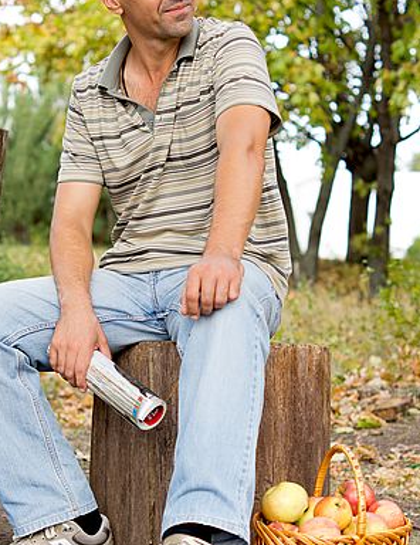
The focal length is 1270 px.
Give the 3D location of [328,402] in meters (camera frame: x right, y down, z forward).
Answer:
(0.33, 0.36, 3.47)

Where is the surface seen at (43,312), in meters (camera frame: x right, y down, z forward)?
(-0.45, 0.11, 3.44)

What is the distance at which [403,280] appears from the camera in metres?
9.84

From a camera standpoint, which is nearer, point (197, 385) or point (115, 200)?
point (197, 385)

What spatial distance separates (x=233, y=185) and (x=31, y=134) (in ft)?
41.9

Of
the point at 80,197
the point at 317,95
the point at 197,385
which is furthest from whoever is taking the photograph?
the point at 317,95

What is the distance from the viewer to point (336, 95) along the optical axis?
43.9ft

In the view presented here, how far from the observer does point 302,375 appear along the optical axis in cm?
340

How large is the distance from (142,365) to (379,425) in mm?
3175

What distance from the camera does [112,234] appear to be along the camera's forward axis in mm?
3690

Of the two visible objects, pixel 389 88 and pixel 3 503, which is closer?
pixel 3 503

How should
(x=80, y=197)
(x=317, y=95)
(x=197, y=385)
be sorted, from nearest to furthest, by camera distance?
(x=197, y=385) < (x=80, y=197) < (x=317, y=95)

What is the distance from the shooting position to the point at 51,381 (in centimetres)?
794

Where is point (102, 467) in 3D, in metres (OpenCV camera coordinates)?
(-0.31, 0.56, 3.62)

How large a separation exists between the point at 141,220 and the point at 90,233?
0.17 metres

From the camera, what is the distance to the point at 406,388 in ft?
23.5

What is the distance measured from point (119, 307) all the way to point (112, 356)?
0.17 meters

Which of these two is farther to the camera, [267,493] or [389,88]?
[389,88]

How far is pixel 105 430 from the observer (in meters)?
3.59

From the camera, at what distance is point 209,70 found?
3.54m

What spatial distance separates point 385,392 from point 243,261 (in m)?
3.91

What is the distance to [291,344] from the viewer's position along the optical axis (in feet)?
11.3

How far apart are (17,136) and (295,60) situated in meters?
5.23
